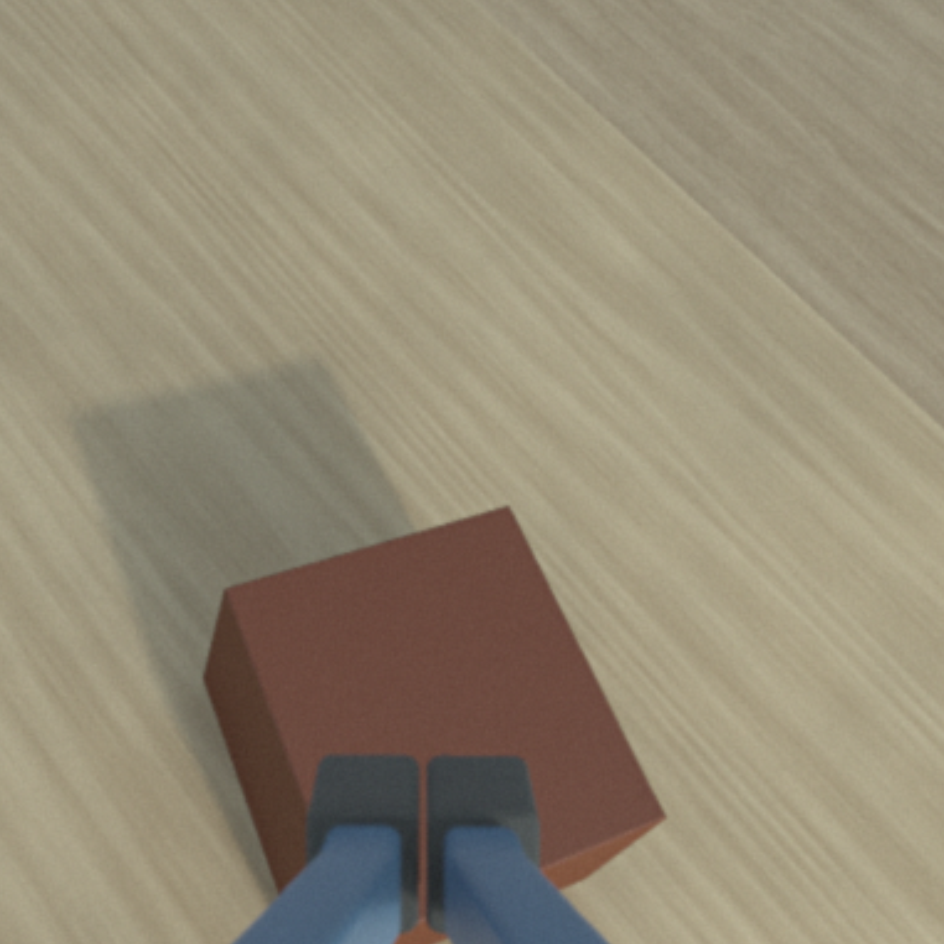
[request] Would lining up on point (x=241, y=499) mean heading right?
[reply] No
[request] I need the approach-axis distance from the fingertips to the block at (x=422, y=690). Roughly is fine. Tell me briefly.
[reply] 3 inches along the approach axis.
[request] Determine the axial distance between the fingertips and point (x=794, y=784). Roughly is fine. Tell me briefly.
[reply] Around 5 inches to go.
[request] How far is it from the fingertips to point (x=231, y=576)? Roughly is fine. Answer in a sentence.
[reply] I'd put it at 5 inches.
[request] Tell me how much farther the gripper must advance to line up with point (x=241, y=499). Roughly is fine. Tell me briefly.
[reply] Around 5 inches forward.
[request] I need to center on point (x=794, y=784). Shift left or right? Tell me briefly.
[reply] Right!
